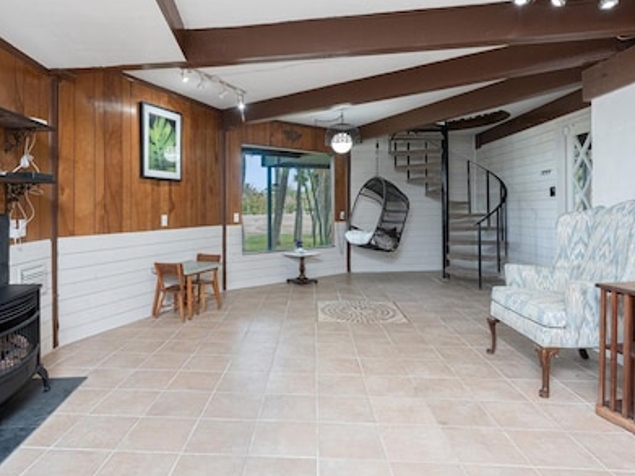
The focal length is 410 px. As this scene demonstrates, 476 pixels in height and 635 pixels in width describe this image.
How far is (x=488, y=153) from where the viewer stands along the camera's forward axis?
731cm

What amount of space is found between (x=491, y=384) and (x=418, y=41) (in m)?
2.38

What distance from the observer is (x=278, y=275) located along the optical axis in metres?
6.47

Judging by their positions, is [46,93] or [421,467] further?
[46,93]

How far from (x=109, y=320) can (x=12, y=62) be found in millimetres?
2423

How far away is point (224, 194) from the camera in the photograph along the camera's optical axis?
5665mm

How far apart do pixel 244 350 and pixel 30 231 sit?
1.96m

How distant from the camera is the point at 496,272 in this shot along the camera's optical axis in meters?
7.05

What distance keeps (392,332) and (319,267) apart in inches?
119

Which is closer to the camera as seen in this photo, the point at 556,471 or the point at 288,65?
the point at 556,471

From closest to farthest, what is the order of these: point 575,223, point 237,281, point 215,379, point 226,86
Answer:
point 215,379
point 575,223
point 226,86
point 237,281

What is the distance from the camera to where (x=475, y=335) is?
13.2 ft

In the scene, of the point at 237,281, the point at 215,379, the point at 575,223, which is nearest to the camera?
the point at 215,379

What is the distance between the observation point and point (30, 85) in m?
2.90

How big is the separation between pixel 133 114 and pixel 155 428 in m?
3.10

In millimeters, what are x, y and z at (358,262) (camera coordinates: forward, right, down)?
(7552, 694, 399)

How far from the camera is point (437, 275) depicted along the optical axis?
24.1 feet

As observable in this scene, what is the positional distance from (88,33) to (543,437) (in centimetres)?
360

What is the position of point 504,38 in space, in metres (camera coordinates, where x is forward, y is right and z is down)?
(2.67, 1.20, -1.31)

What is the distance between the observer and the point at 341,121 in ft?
21.1

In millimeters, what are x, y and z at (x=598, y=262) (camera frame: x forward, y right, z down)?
(3176, 2015, 153)

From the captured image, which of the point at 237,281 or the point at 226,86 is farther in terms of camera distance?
the point at 237,281

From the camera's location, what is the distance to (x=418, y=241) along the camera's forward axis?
782 cm
